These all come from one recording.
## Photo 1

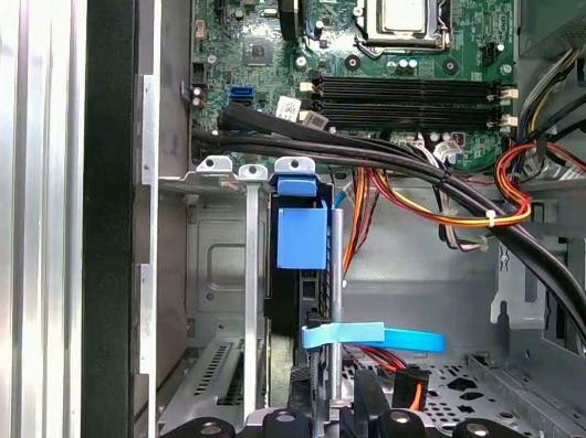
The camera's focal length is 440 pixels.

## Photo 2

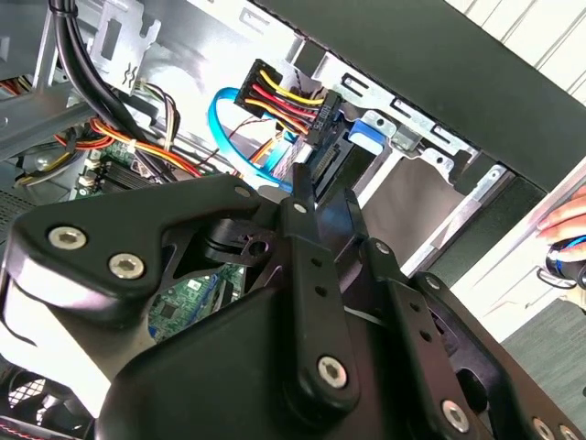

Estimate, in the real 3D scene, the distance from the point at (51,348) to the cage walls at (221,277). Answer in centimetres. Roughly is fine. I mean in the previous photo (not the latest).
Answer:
Roughly 15 centimetres.
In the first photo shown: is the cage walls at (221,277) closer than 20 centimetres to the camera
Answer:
no
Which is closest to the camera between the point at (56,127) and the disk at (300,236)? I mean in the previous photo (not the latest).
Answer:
Should be the disk at (300,236).
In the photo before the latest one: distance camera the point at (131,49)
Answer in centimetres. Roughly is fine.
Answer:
That's 17 centimetres.
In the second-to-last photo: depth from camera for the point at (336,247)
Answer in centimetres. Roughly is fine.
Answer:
20 centimetres or so.
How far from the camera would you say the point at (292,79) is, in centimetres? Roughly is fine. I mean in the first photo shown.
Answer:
It's roughly 32 centimetres from the lens.
